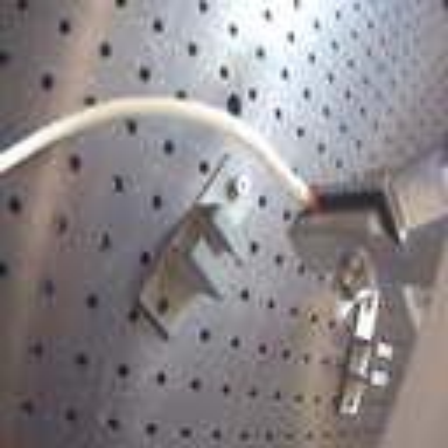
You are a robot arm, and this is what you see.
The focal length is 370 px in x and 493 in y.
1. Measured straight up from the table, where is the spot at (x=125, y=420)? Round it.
Around 0 centimetres
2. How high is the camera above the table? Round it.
Around 19 centimetres
